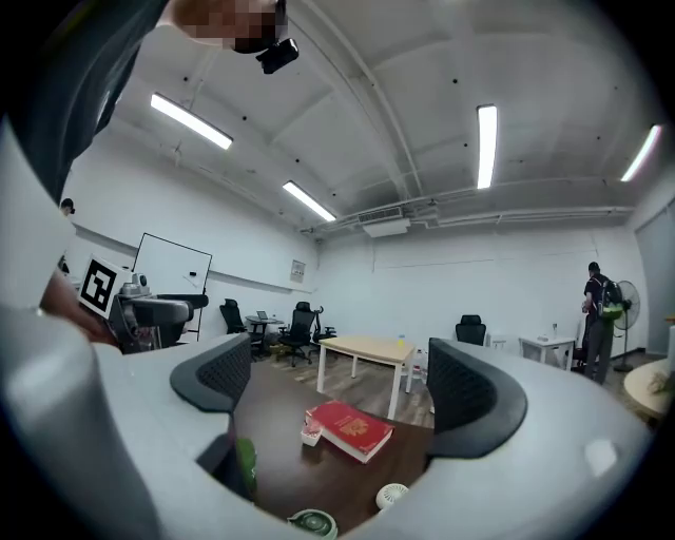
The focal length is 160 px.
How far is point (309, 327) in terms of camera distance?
3108mm

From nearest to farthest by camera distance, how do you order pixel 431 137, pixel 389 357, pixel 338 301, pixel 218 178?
pixel 389 357 < pixel 431 137 < pixel 218 178 < pixel 338 301

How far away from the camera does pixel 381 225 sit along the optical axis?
3.193 metres

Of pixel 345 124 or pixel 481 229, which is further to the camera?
pixel 481 229

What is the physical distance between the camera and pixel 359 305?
3679 millimetres

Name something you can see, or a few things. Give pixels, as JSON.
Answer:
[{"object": "fan", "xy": [392, 496]}, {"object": "cup", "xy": [244, 464]}, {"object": "book", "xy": [351, 428]}, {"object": "lid", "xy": [311, 523]}]

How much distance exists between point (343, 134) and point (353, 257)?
9.270 feet

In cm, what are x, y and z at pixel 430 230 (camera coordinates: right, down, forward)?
(208.3, -70.6, 314.4)

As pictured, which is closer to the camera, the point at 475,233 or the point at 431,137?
the point at 431,137

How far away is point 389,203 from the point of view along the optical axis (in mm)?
3395

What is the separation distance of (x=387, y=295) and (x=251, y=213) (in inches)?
139.98

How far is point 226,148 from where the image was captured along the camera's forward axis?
5.151 ft

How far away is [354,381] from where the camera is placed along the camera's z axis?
2228mm

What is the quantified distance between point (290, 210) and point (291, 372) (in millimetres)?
3562

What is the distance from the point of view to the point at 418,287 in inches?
118.51

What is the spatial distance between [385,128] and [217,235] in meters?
3.452

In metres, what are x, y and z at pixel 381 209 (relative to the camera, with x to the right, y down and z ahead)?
(0.879, -1.031, 2.921)

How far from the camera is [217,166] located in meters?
2.385
